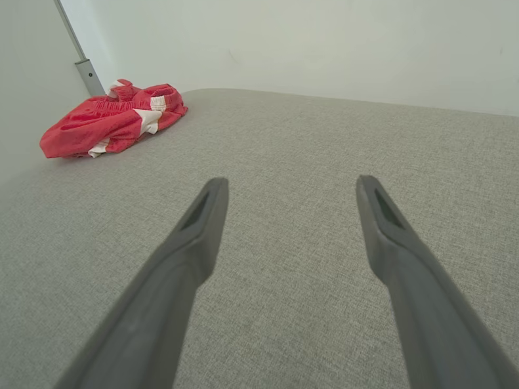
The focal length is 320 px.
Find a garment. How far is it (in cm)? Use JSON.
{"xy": [110, 120], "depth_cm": 39.2}
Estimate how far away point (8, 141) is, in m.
0.83
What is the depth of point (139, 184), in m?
0.33
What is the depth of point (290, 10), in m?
0.61
